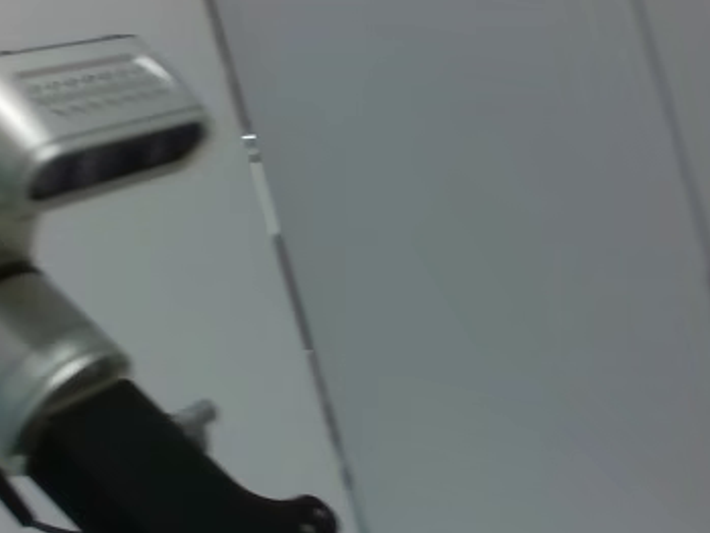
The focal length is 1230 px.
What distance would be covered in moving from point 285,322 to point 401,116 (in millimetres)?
217

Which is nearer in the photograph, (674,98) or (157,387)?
(674,98)

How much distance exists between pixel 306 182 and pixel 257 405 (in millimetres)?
178

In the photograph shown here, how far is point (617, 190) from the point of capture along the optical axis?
0.70 metres

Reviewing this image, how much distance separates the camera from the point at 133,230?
0.94 m

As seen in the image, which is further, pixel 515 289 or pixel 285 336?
pixel 285 336

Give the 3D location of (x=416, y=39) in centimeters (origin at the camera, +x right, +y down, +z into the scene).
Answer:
(3.9, -14.7, 81.9)

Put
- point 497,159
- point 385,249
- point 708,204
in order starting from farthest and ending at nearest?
point 385,249 → point 497,159 → point 708,204

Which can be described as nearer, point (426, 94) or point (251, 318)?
point (426, 94)

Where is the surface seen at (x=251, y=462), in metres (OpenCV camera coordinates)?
(-0.080, 0.152, 0.945)

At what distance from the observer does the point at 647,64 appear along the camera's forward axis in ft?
2.21

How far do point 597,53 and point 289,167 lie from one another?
32.5cm

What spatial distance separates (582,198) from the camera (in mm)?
727

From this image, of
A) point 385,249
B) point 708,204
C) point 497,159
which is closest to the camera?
point 708,204

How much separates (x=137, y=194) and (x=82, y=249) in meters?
0.06

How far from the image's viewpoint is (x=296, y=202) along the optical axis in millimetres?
969

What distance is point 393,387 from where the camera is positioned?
91.2 cm

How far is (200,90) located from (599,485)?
448 millimetres

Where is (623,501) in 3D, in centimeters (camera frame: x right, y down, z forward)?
(16.2, 14.2, 74.6)

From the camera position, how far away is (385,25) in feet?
2.76

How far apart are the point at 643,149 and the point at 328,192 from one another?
302 millimetres

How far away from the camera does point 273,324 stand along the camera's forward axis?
976mm

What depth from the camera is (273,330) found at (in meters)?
0.97
